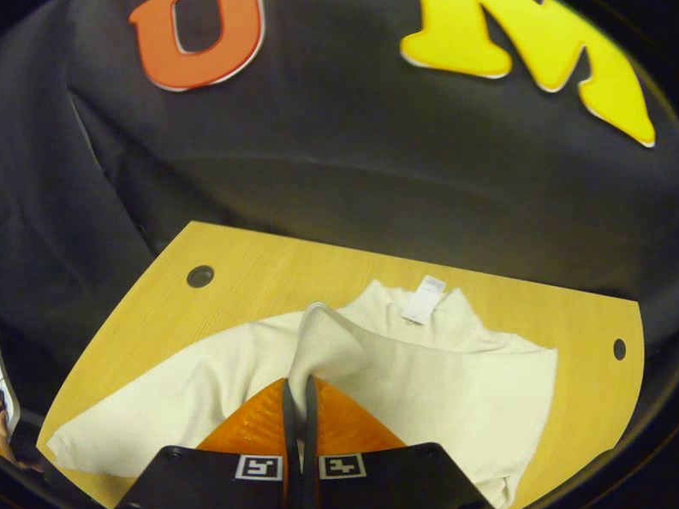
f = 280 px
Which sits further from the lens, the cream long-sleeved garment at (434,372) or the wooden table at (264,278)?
The more distant is the wooden table.

